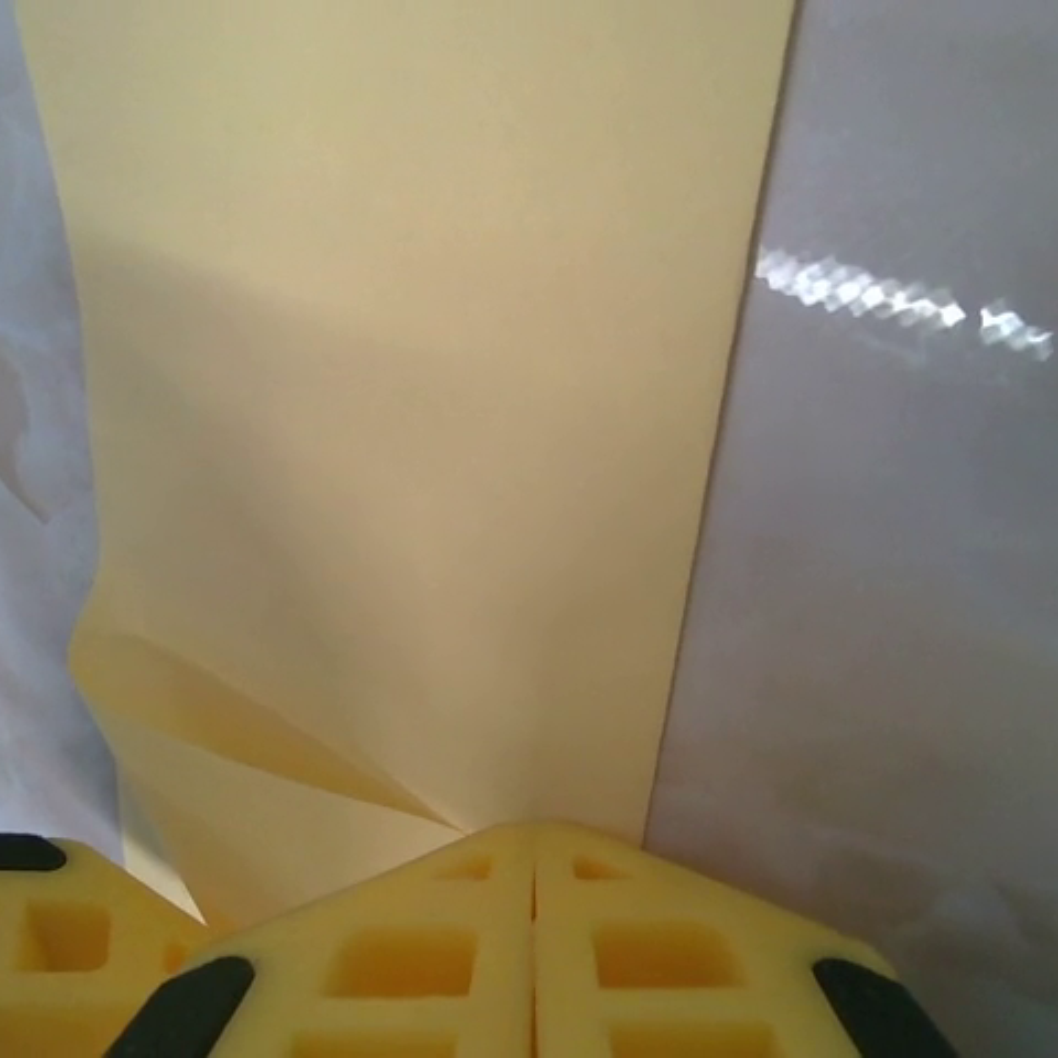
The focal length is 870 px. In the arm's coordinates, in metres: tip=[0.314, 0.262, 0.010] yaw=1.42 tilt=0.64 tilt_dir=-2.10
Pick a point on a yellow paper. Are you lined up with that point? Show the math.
Yellow paper: pixel (413, 254)
Spot straight below the gripper: (548, 858)
Offset right in the picture: about -0.015 m
Offset up in the picture: about 0.064 m
Picture right, in the arm's axes = (cos(yaw), sin(yaw)) = (cos(1.42), sin(1.42)) = (0.150, 0.989)
Picture up, in the arm's axes = (-sin(yaw), cos(yaw)) = (-0.989, 0.150)
Move = offset right * picture right + offset up * picture up = -0.015 * (0.150, 0.989) + 0.064 * (-0.989, 0.150) = (-0.066, -0.005) m
Goal = tip + move = (0.314, 0.262) + (-0.066, -0.005) = (0.248, 0.257) m
Distance to move = sqrt((-0.066)^2 + (-0.005)^2) = 0.066 m
Lined up (within 0.02 m)? 0.066 >= 0.02, so no
